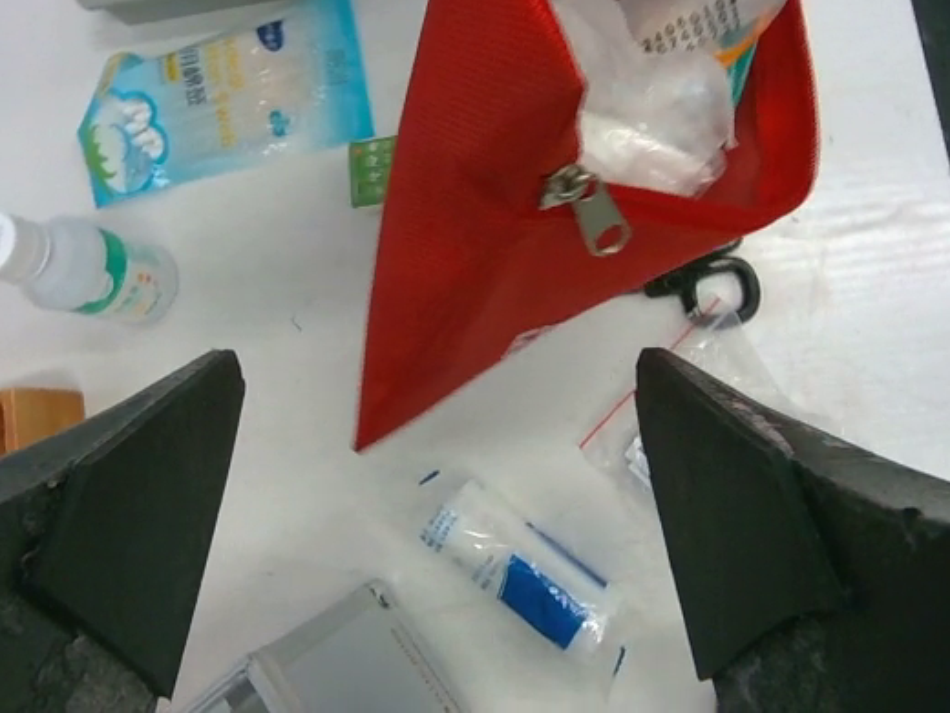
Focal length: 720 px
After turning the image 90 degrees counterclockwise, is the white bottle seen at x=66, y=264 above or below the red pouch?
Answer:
Below.
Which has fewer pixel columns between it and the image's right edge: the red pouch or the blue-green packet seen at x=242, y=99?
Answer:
The red pouch.
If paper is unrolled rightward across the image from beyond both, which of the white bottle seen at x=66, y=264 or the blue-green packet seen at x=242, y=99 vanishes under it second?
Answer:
The blue-green packet.
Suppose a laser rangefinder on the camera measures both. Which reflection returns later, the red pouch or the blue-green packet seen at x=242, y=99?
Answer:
The blue-green packet.
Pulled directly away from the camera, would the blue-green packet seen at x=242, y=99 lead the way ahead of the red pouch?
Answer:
Yes.
